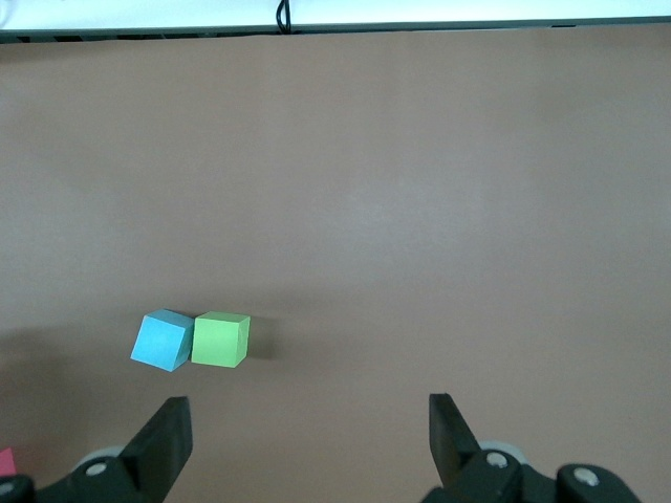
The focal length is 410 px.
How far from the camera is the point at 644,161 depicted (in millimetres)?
594

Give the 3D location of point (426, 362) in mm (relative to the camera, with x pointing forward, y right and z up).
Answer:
(595, 130, -160)

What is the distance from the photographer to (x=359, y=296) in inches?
23.41

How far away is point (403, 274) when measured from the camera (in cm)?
59.5

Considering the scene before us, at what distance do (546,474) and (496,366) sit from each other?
0.178 metres

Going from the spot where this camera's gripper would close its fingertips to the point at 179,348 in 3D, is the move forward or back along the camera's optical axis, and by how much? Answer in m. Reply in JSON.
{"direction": "forward", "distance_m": 0.372}

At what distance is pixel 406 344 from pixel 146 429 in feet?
1.651

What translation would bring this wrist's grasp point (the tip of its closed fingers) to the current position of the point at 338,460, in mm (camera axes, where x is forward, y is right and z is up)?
(431, 11, -246)

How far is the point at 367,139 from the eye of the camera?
595mm

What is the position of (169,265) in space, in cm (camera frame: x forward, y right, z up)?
(59.4, -24.7, -1.8)

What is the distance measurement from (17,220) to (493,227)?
2.302 feet

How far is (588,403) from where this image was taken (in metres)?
0.595

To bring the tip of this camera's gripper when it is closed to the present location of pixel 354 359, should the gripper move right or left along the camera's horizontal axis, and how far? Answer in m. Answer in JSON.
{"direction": "right", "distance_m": 0.036}

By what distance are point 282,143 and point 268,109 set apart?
0.054 metres

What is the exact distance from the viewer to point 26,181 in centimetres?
59.4

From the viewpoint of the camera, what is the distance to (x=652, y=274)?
0.594m

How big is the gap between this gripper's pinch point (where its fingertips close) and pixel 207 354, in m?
0.410

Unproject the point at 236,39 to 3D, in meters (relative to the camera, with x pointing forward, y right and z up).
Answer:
(0.595, -0.150, 0.316)

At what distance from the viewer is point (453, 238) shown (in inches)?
23.43

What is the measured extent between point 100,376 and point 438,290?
514 mm

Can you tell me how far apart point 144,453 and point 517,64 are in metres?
0.668

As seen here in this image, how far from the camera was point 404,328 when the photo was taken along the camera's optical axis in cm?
59.5
